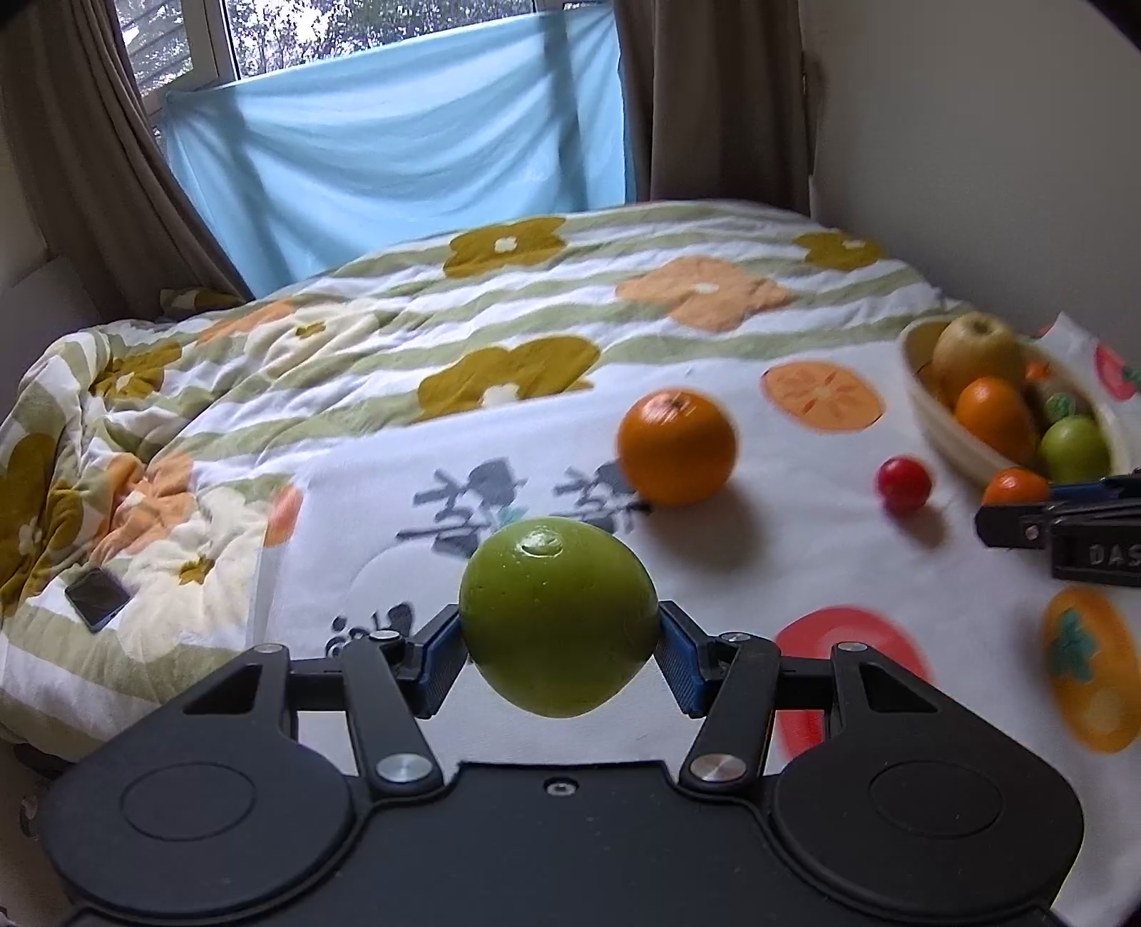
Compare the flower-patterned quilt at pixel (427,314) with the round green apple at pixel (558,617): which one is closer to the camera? the round green apple
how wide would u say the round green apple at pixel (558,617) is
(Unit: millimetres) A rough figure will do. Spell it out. fifty-two millimetres
